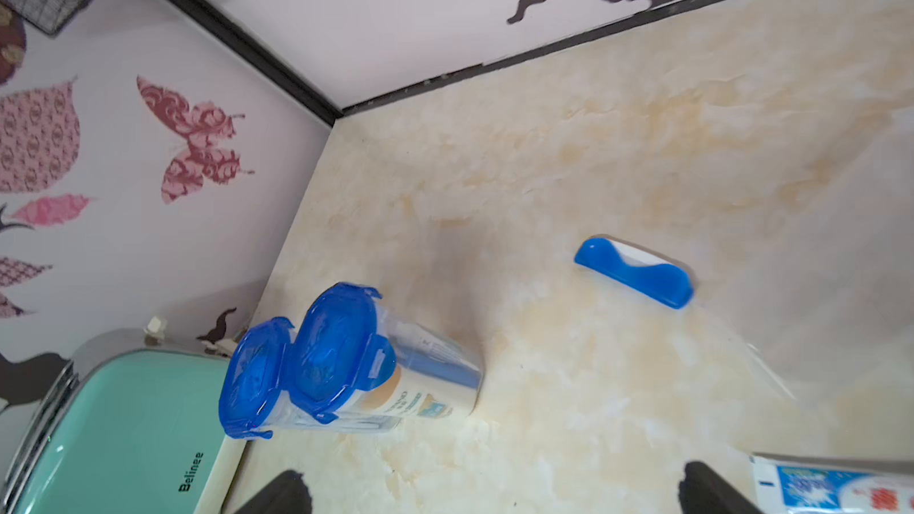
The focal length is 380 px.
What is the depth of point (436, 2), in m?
0.505
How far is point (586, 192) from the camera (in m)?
0.374
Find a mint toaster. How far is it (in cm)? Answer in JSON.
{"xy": [106, 462], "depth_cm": 42.4}
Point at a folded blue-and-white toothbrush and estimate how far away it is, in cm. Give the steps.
Position in the image: (635, 273)
Edge pixels: (583, 241), (694, 294)
Apparent size = sqrt((694 - 583)^2 + (294 - 241)^2) = 123 px
True size ≈ 9.9 cm
Distance = focal length * true size / apparent size = 380 * 9.9 / 123 = 30.6 cm
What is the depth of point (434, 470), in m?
0.355
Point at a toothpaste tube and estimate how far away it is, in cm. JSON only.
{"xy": [868, 495], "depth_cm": 20.0}
